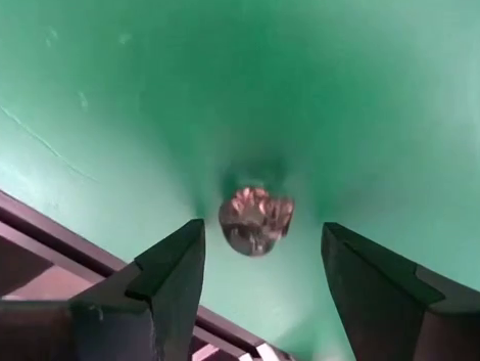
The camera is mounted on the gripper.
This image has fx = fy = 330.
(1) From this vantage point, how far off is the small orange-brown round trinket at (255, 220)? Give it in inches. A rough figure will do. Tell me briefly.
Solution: Looks like 4 inches.
